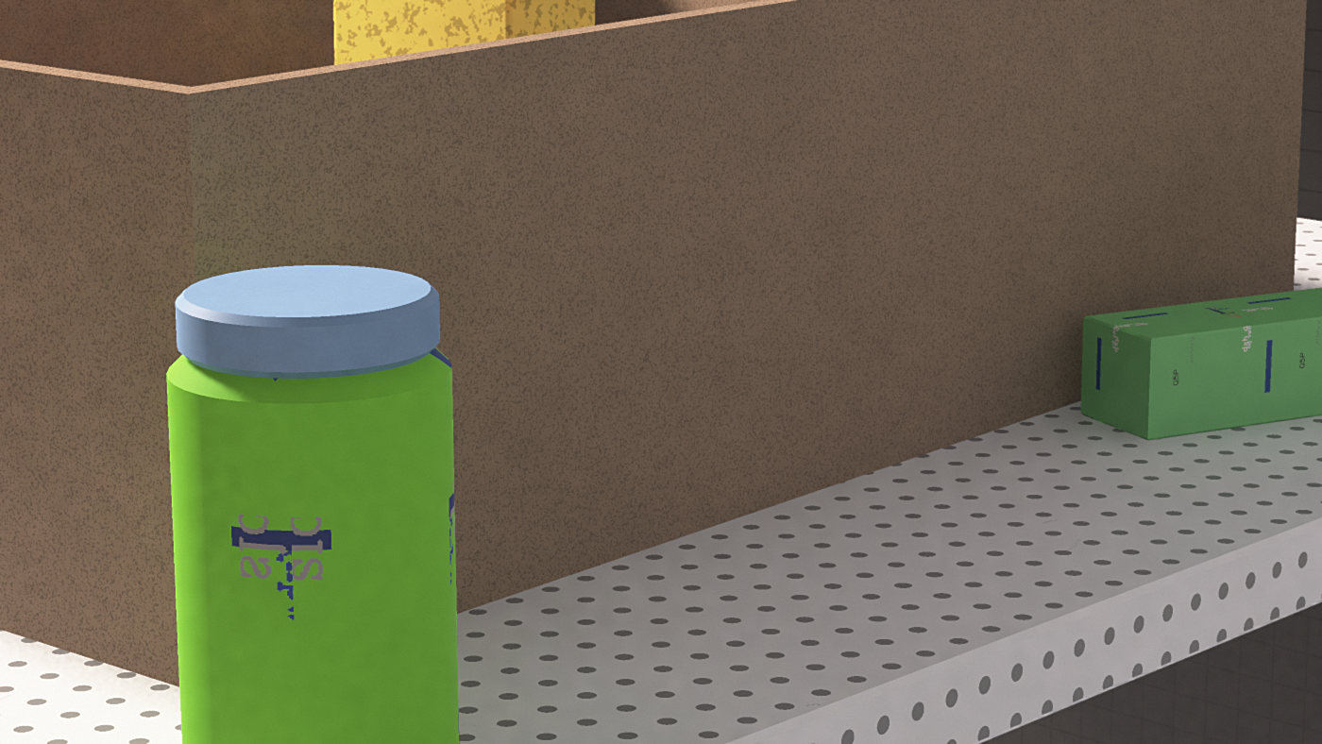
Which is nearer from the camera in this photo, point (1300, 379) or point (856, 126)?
point (856, 126)

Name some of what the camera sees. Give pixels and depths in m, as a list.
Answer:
- jar (313, 509): 0.761 m

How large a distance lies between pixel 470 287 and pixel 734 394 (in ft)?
0.446

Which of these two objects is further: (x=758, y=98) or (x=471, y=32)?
(x=471, y=32)

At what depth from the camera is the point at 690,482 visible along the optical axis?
3.399 feet

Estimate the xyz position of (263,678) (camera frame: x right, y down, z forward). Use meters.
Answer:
(-0.097, 0.075, 0.772)

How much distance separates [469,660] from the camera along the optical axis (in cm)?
91.7

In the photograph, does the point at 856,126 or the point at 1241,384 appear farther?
the point at 1241,384

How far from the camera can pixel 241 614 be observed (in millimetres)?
770

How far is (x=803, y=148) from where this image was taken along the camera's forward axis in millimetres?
1055

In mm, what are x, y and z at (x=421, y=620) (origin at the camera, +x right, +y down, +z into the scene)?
(-59, 61, 782)

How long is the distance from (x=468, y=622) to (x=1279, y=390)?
1.216 feet

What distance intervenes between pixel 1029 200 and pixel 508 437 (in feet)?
0.924

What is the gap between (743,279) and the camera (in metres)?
1.041

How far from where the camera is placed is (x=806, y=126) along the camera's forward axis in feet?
3.460

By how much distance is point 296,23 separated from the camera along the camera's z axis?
1403 mm

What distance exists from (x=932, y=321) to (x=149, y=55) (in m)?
0.397

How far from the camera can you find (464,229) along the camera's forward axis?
3.071ft
